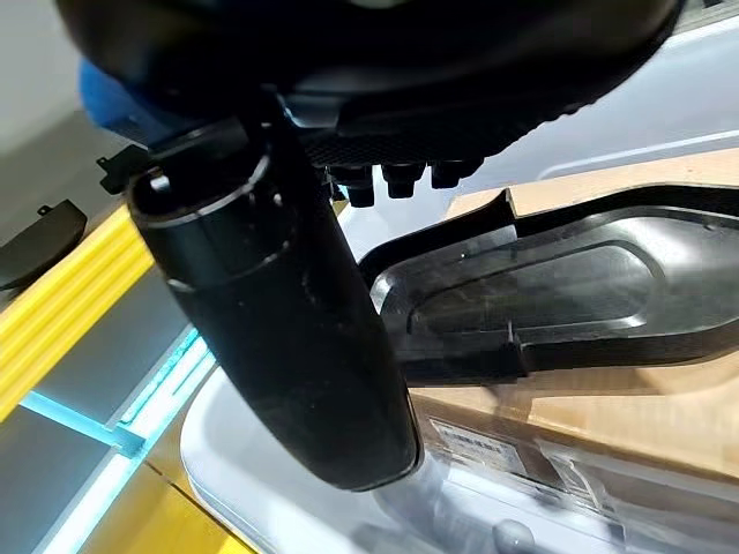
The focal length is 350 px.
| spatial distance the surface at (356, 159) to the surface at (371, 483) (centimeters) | 7.6 |
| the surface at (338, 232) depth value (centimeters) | 6.7 |
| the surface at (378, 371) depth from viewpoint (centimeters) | 7.4 |
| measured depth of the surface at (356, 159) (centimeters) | 7.5 |
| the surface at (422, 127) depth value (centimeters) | 6.3 |
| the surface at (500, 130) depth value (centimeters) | 6.4 |
